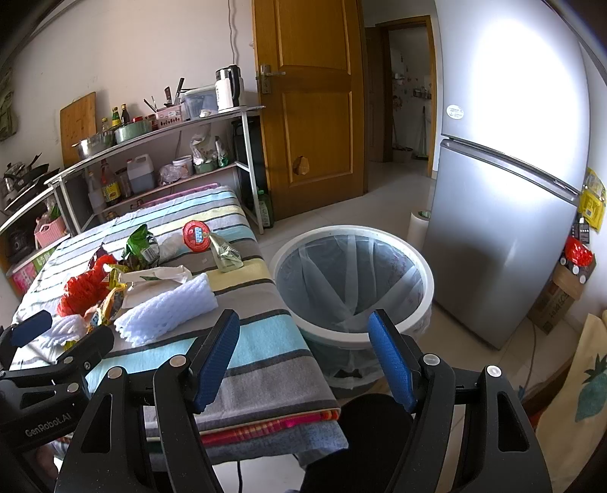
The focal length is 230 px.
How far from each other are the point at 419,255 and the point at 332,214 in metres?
1.208

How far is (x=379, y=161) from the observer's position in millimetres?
2719

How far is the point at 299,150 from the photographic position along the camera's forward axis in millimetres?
1321

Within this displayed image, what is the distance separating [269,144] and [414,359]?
134.3 centimetres

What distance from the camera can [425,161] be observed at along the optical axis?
2.902m

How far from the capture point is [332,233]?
1.368ft

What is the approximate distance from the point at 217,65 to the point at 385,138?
7.348 feet

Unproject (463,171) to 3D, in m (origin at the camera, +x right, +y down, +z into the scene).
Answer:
(0.473, -0.246, 0.537)

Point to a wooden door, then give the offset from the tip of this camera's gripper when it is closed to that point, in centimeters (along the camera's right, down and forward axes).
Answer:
[310, 99], offset (5.1, -96.9, 104.3)

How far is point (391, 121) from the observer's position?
2.500 metres

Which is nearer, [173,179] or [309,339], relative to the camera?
[309,339]

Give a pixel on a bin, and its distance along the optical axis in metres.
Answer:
(355, 283), 0.458 metres

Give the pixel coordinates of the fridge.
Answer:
(505,212)

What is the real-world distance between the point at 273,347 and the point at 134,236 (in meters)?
0.262

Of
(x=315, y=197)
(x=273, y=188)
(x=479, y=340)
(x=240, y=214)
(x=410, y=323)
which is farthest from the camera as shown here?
(x=315, y=197)

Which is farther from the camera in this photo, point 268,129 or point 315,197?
point 315,197

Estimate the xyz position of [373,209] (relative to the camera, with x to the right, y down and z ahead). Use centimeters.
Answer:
(49.4, -31.6, 155.7)

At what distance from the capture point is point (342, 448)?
13.0 cm

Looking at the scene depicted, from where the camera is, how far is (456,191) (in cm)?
58.3

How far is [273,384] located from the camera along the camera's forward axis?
6.20 inches
